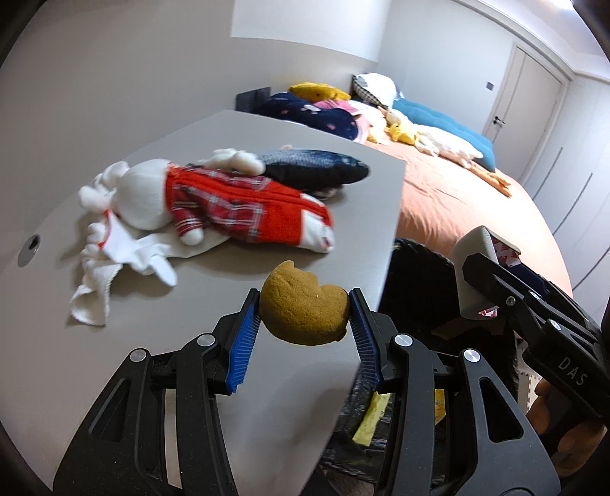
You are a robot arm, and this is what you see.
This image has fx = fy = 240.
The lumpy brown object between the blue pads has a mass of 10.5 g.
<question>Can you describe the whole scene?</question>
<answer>A black gripper with blue pads holds a lumpy brown object in front of a pale table with soft toys on it. A second gripper on the right holds a light-coloured object above a black plastic bag. In the background there is a bed with pinkish-orange bedding, piled with pillows and plush toys, and a closed door.</answer>
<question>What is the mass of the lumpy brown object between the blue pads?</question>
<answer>10.5 g</answer>
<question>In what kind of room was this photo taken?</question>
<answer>It was taken in a bedroom.</answer>
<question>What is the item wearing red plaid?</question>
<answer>It is a white stuffed toy dressed in red plaid clothing.</answer>
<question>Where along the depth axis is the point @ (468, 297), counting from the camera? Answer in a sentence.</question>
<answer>The depth is 4.5 inches.</answer>
